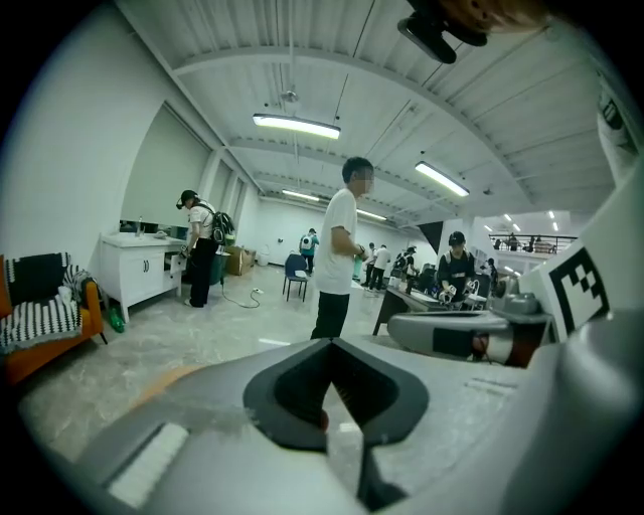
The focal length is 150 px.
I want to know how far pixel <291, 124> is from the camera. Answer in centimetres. 141cm
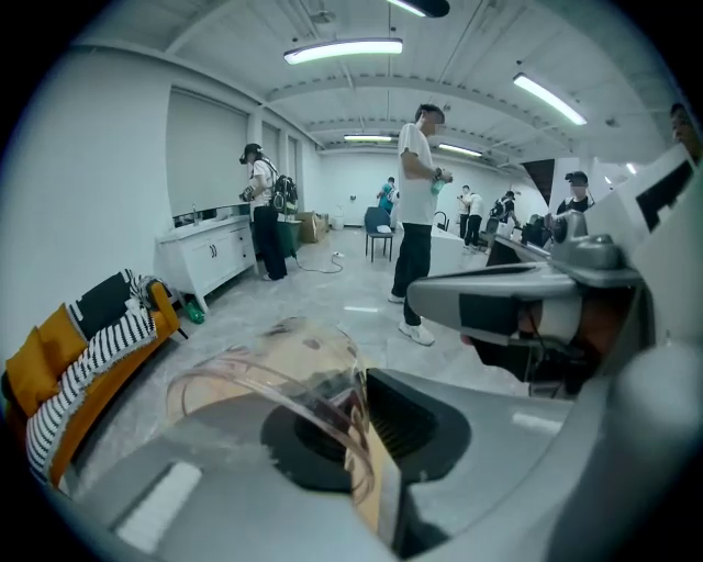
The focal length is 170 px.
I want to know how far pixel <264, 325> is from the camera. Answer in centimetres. 115cm
